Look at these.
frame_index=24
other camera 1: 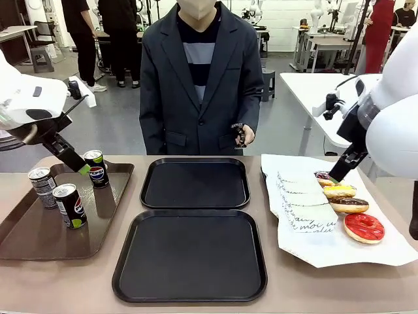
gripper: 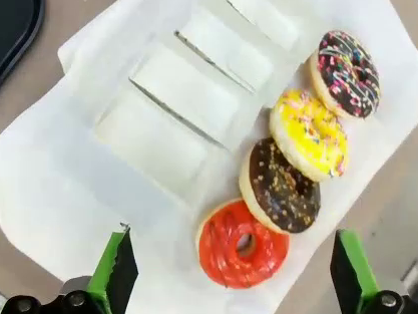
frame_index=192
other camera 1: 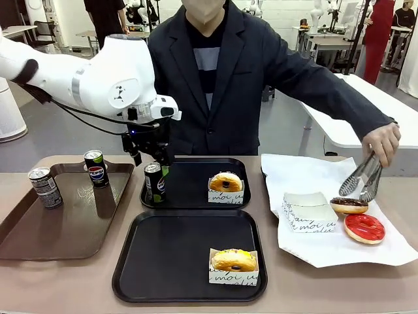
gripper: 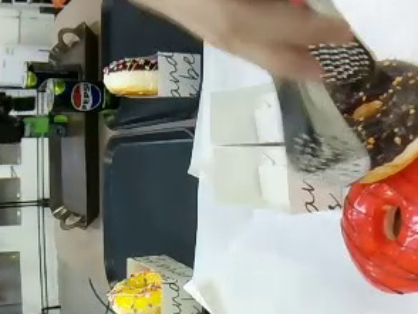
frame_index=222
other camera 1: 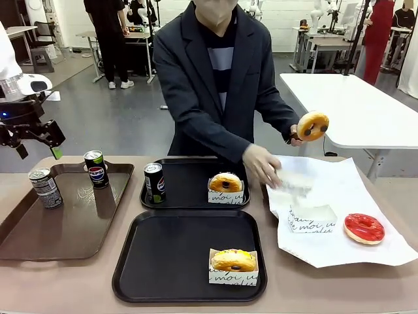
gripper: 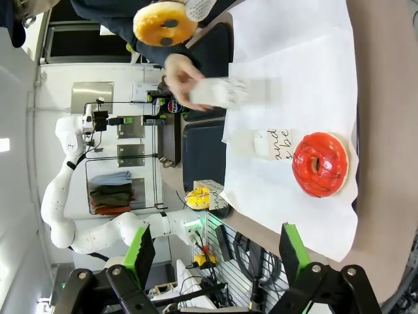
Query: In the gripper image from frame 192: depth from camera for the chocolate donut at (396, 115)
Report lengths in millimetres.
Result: Depth: 303mm.
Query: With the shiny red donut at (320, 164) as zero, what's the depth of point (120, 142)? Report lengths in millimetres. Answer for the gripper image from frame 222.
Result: Point (120, 142) is farther by 3278mm.
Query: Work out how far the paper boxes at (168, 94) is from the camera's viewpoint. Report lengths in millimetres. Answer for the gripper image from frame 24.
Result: About 317mm from the camera.
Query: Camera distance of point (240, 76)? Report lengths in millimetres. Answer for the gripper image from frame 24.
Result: Roughly 338mm from the viewpoint.
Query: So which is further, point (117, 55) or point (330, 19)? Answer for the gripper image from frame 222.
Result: I think point (117, 55).
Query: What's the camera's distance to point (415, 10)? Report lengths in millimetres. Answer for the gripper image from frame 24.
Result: Roughly 405mm from the viewpoint.
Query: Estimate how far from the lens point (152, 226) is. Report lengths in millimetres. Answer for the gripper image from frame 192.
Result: Close to 725mm.
